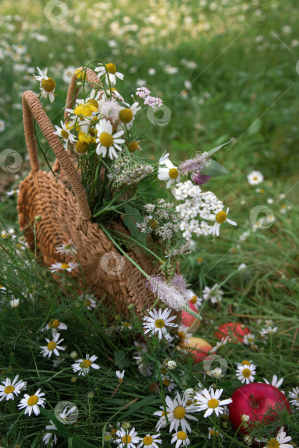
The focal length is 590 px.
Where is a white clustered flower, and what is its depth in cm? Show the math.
Pixel: (195, 208)
Edges: (189, 180), (200, 234)
Size in the image = √((200 − 189)² + (234 − 180)²) = 55 px
Physical size ≈ 5.6 cm
Distance from the camera = focal length × physical size / size in the image = 590 × 5.6 / 55 = 60.1 cm
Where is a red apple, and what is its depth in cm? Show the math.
Pixel: (255, 404)
Edges: (229, 414), (283, 393)
Size in the image = √((283 − 229)² + (414 − 393)²) = 58 px
Physical size ≈ 6.8 cm
Distance from the camera = focal length × physical size / size in the image = 590 × 6.8 / 58 = 69.2 cm
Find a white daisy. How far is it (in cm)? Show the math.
Pixel: (179, 413)
Edges: (177, 392), (184, 431)
Size in the image = √((184 − 177)² + (431 − 392)²) = 40 px
Physical size ≈ 4.4 cm
Distance from the camera = focal length × physical size / size in the image = 590 × 4.4 / 40 = 64.9 cm
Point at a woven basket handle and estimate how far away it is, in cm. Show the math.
Pixel: (56, 148)
Edges: (23, 95), (86, 228)
Size in the image = √((86 − 23)² + (228 − 95)²) = 147 px
Physical size ≈ 17.1 cm
Distance from the camera = focal length × physical size / size in the image = 590 × 17.1 / 147 = 68.6 cm
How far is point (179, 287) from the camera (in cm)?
65.4
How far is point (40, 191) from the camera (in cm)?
80.8
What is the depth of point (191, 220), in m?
0.600
